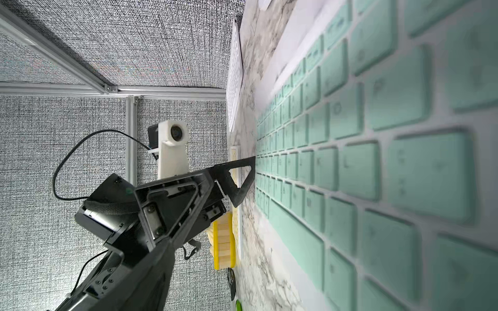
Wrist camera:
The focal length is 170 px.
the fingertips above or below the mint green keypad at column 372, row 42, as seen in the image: below
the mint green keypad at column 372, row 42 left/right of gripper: right
